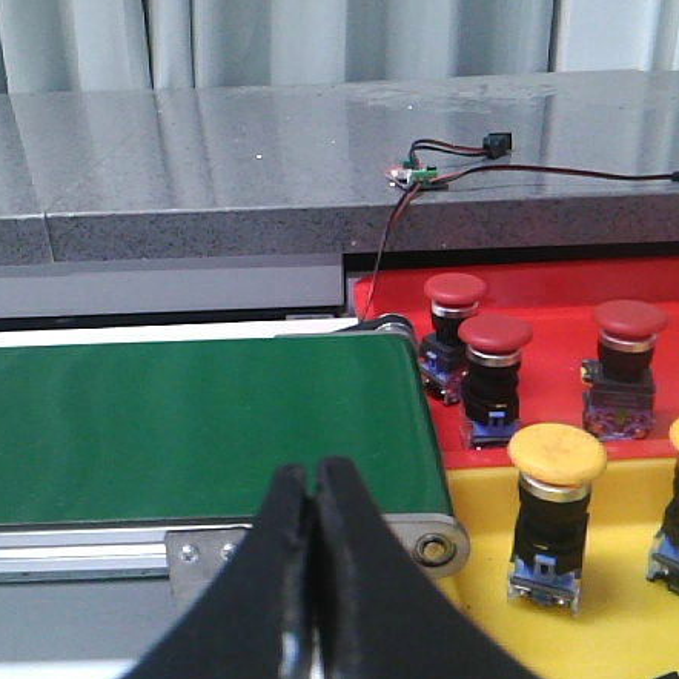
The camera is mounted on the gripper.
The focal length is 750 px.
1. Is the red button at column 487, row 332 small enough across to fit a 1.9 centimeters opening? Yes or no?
No
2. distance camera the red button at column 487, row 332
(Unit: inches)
~15.8 inches
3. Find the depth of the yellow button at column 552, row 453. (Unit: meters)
~0.305 meters
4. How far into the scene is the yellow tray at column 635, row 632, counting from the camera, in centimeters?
~31.7 centimeters
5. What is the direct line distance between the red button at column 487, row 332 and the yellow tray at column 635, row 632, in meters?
~0.153 meters
